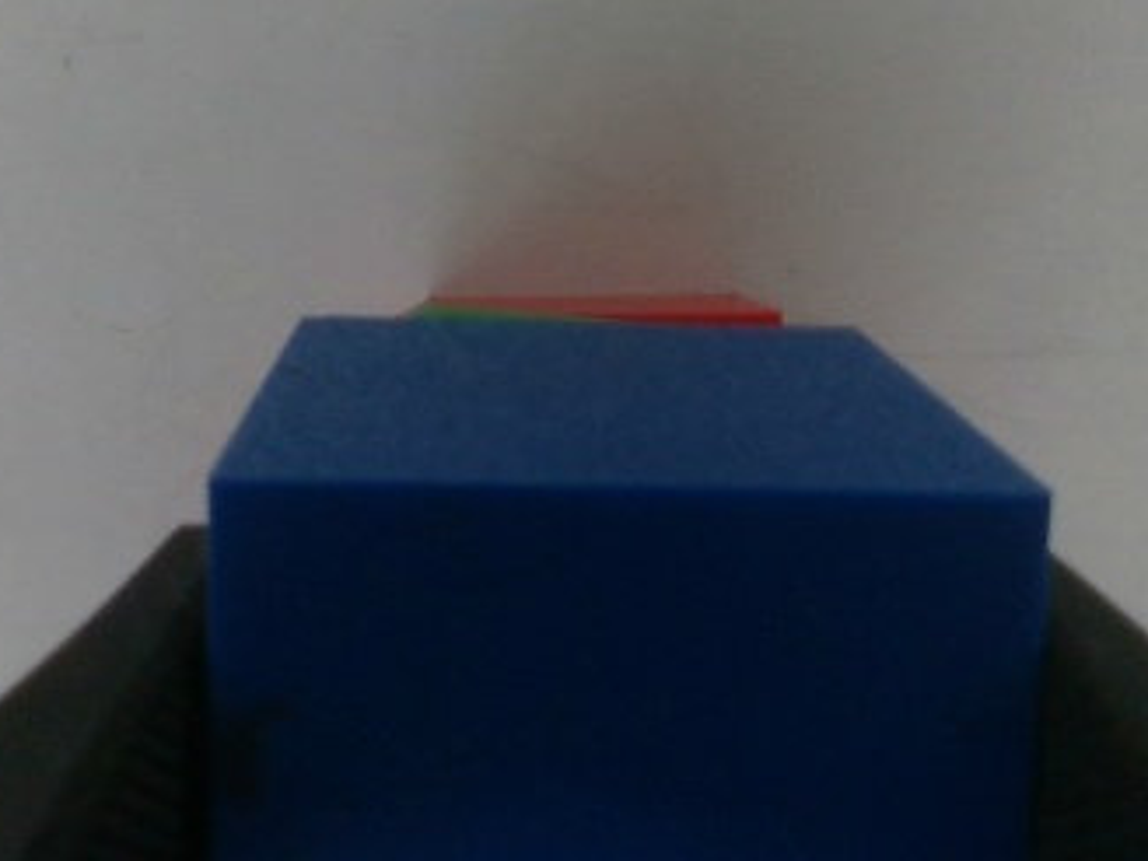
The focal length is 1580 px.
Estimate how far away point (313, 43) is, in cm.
24.4
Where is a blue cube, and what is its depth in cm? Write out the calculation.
Pixel: (628, 561)
Endpoints: (211, 589), (1044, 589)
Size in pixels = 1044 - 211 = 833 px
Actual size ≈ 5.2 cm
Distance from the camera = focal length * actual size / size in pixels = 1580 * 5.2 / 833 = 9.9 cm
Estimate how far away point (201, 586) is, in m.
0.104
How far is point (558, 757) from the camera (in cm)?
10.0
